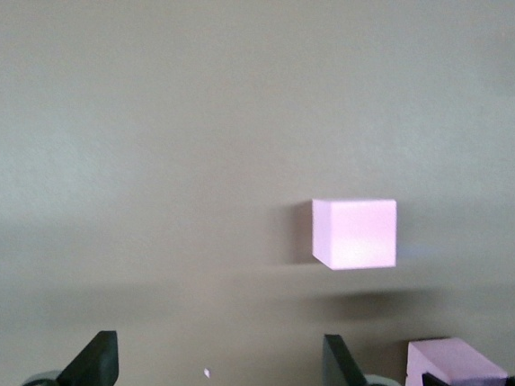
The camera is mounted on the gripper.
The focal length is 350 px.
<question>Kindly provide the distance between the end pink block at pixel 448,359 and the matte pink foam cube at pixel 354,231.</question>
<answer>16 cm.</answer>
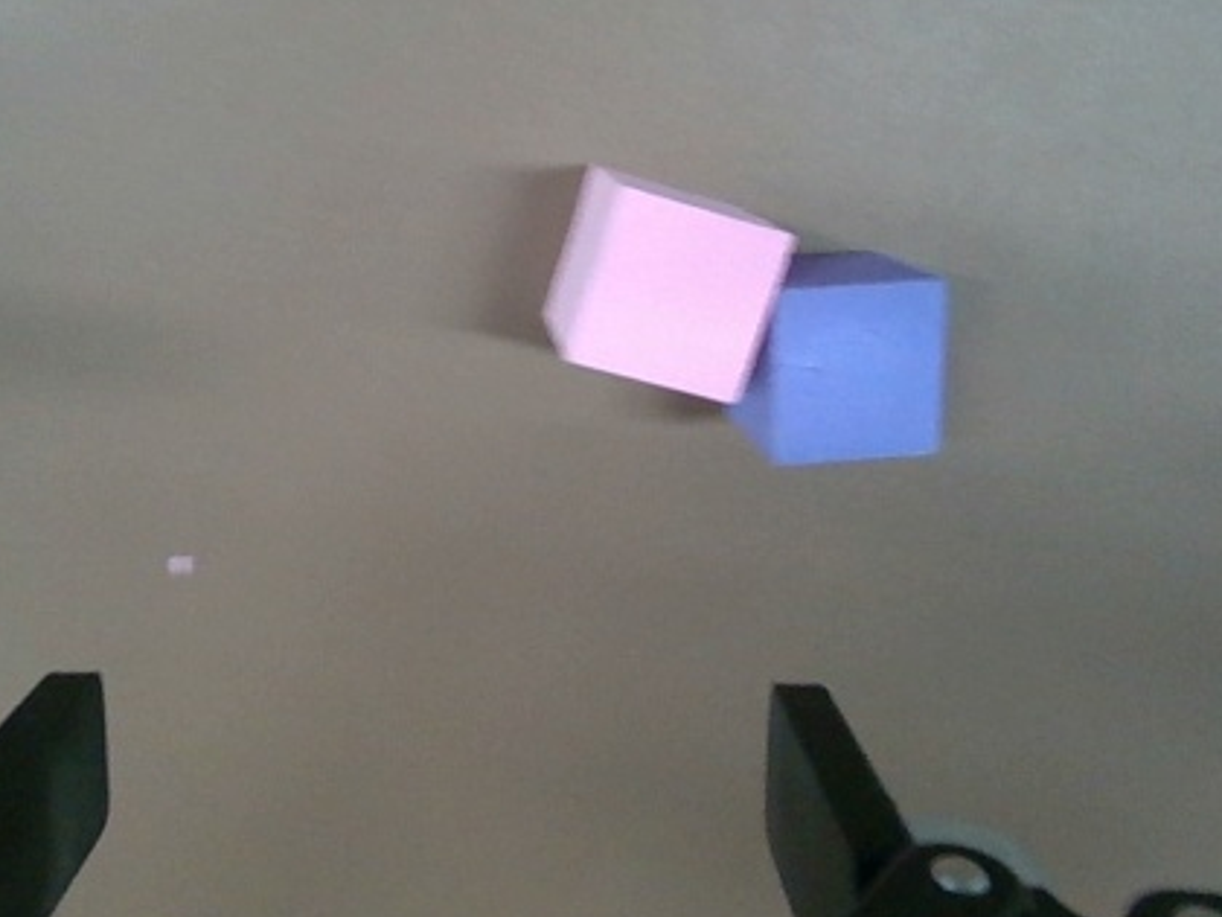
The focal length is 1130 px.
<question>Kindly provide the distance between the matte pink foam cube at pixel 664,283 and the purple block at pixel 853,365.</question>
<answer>7 cm.</answer>
